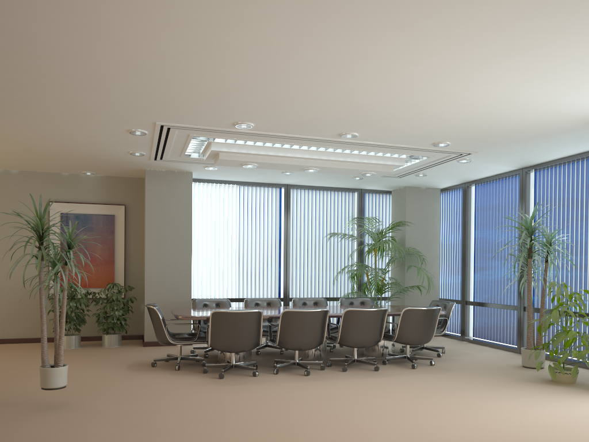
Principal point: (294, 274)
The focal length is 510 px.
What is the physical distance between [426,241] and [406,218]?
633 mm

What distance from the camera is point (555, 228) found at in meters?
7.82

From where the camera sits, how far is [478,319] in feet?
31.4

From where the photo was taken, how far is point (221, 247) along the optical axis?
985 centimetres

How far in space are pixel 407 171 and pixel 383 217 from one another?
2353 millimetres

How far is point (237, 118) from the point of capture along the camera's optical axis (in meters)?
5.69

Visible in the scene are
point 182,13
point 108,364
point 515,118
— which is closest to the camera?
point 182,13

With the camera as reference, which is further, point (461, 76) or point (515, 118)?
point (515, 118)

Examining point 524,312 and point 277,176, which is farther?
point 277,176

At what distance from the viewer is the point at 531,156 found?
7.43m

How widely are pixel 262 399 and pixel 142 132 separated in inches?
139

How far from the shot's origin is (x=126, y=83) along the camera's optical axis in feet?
15.3

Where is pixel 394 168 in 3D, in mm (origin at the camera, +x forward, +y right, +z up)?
(7904, 1564, 1661)

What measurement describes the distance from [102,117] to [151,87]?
4.23 feet

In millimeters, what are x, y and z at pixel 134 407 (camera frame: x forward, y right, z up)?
(4914, -1546, -1285)

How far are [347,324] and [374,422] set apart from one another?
2.26m

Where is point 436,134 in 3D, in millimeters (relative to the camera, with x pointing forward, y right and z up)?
(6281, 1756, 1740)

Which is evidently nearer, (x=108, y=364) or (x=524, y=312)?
(x=108, y=364)

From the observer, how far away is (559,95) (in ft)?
15.9

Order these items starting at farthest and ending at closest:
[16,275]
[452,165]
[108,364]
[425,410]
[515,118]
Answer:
[16,275], [452,165], [108,364], [515,118], [425,410]

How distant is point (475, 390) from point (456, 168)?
4.10 m

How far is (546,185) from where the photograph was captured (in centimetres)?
801

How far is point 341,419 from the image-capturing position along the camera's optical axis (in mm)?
4600
